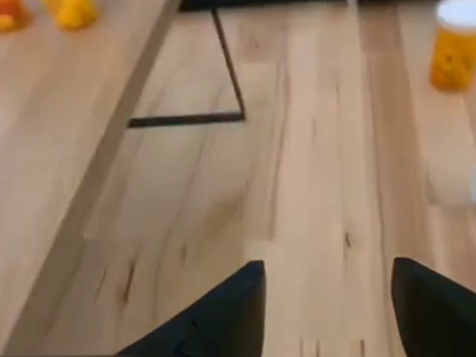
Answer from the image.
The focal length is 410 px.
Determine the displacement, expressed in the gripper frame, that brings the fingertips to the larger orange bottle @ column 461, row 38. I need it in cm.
right: 12.5 cm; up: 7.0 cm; forward: 25.4 cm
